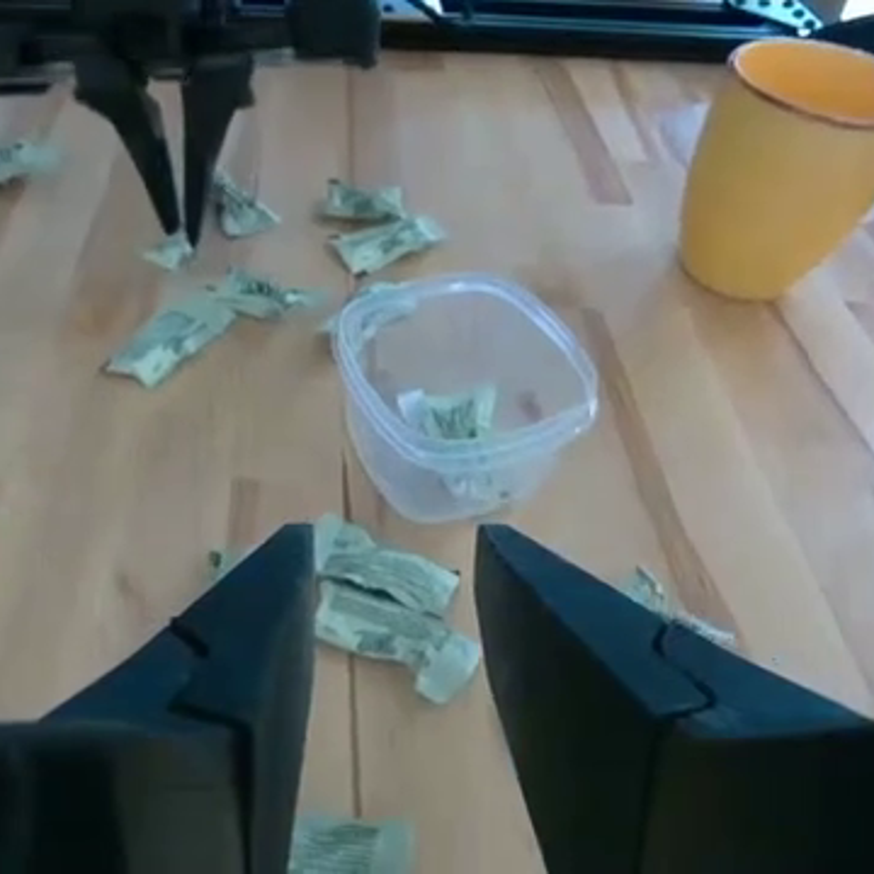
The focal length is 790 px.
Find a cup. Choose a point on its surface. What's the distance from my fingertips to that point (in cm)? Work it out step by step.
Where the fingertips would meet: pixel (412, 569), depth ≈ 10.9 cm
Cup: pixel (819, 125), depth ≈ 32.1 cm
Ahead = object depth - fingertip depth = 32.1 - 10.9 = 21.2 cm
Right of the fingertips ≈ 18.8 cm
Down from the fingertips ≈ -14.5 cm
Total distance = √(ahead² + right² + down²) = √(21.2² + 18.8² + (-14.5)²) = 31.8 cm
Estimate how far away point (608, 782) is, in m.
0.068
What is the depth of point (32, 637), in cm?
26.2
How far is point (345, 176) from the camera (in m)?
0.465
